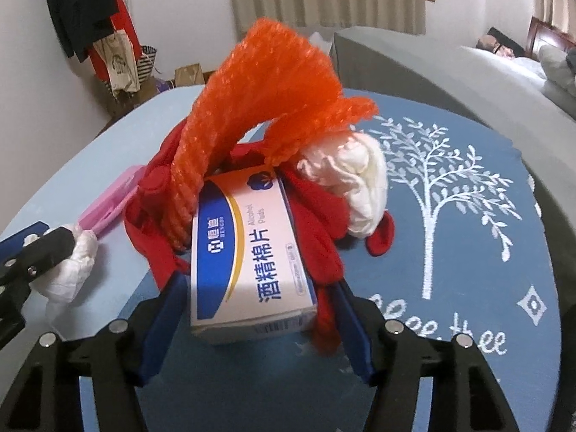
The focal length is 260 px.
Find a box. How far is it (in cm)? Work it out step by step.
Position in the image: (250, 255)
Endpoints: (190, 261), (298, 248)
Size in the image = sqrt((298 - 190)**2 + (261 - 248)**2) = 109 px
True size ~ 5.2 cm
Distance from the camera = focal length * true size / size in the image = 260 * 5.2 / 109 = 12.4 cm
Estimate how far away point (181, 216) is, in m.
0.137
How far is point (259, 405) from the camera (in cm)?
9.6
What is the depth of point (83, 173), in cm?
27.0
